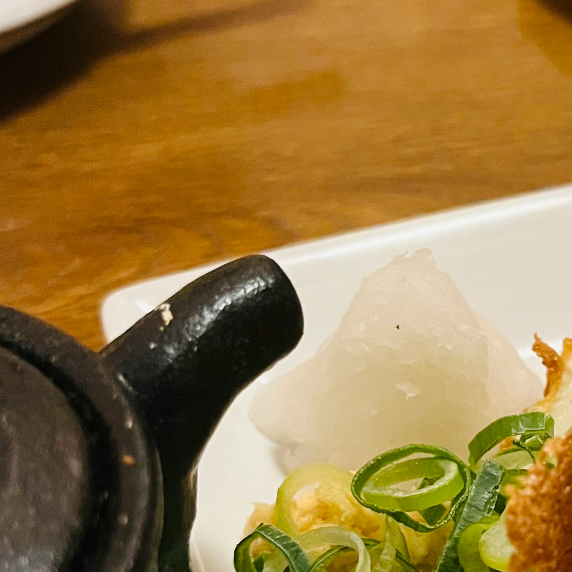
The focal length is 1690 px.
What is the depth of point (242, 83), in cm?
36.6
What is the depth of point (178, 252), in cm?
31.5
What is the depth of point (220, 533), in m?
0.243
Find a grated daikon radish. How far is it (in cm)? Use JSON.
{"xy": [397, 373], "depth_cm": 24.9}
